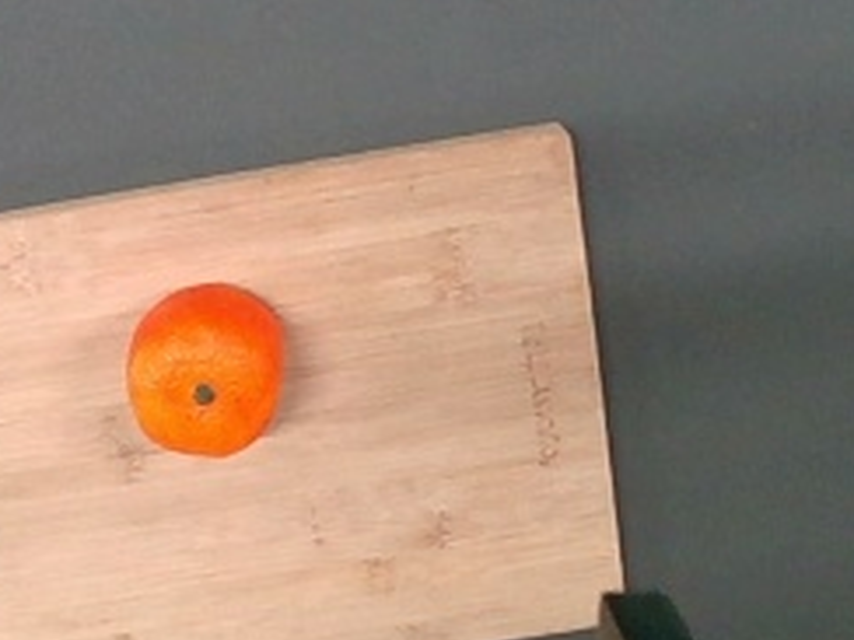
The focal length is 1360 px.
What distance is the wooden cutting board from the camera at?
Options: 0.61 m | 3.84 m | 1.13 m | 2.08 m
0.61 m
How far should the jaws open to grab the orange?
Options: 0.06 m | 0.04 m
0.06 m
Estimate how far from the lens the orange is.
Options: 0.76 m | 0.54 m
0.54 m
